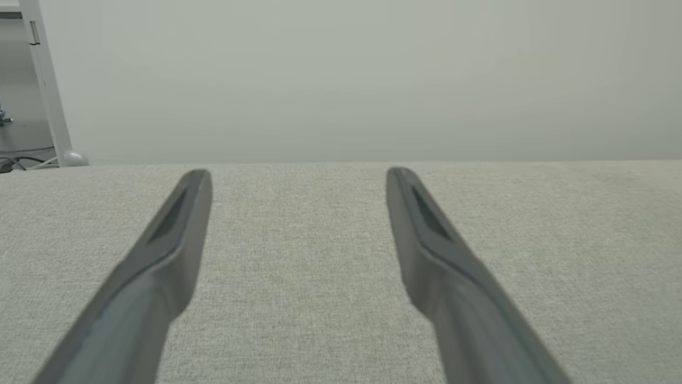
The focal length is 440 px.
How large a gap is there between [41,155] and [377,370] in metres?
1.096

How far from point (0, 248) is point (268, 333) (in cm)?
20.8

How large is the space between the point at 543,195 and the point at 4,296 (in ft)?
1.372

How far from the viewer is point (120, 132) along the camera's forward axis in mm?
610

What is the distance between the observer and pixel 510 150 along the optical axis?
68.2 centimetres

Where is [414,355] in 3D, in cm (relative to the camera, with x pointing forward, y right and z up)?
(24.9, 3.8, -8.6)

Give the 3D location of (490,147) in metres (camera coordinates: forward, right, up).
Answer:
(0.676, 0.216, 0.067)

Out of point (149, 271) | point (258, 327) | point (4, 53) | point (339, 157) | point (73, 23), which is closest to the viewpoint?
point (149, 271)

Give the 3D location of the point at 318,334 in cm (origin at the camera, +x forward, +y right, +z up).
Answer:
(25.3, -1.3, -7.9)

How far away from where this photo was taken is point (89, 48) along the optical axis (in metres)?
0.539

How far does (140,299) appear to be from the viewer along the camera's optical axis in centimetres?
7.2

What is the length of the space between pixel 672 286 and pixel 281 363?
261mm

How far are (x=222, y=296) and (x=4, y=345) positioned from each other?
122 mm

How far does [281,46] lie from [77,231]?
1.177ft

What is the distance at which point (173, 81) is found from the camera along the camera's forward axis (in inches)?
22.63

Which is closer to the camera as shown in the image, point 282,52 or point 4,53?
point 282,52

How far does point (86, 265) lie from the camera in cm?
27.8

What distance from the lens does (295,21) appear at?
547 mm

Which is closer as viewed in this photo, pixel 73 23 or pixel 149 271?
pixel 149 271

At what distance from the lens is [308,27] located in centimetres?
55.3

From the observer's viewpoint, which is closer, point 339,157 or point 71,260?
point 71,260

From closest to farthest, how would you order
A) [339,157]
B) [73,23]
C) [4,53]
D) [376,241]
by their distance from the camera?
[376,241] < [73,23] < [339,157] < [4,53]

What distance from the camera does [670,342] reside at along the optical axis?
0.275 m
